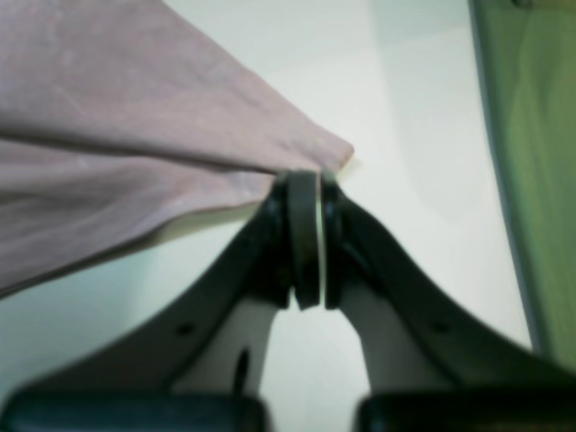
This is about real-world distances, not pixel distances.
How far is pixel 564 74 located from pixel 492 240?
0.204m

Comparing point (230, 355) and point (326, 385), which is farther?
point (326, 385)

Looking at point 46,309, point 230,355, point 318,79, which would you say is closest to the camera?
point 230,355

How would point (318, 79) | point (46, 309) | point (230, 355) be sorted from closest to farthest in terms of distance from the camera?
point (230, 355), point (46, 309), point (318, 79)

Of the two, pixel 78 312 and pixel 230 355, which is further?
pixel 78 312

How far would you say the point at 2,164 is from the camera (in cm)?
19.0

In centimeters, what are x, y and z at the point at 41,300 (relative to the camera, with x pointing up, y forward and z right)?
(-4.3, 17.6, -12.3)

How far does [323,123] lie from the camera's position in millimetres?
235

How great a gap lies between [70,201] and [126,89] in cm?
7.8

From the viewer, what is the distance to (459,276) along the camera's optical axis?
22.4 centimetres

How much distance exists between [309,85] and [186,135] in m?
0.096

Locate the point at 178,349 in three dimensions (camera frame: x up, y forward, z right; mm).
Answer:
(-21, 54, -17)

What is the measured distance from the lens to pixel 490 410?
1.36 inches

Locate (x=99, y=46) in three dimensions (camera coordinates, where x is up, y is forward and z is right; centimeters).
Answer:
(10.7, 21.8, -11.9)

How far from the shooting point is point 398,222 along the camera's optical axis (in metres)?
0.226

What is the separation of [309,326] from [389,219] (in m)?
0.091

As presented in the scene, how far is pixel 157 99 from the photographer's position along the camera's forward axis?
218 millimetres

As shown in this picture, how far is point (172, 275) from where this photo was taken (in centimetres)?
19.0

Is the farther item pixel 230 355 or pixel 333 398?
pixel 333 398

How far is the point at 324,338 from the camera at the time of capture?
0.196 m

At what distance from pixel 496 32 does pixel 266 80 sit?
23.8cm

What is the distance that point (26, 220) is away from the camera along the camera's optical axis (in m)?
0.184

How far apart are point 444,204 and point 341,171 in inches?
3.30
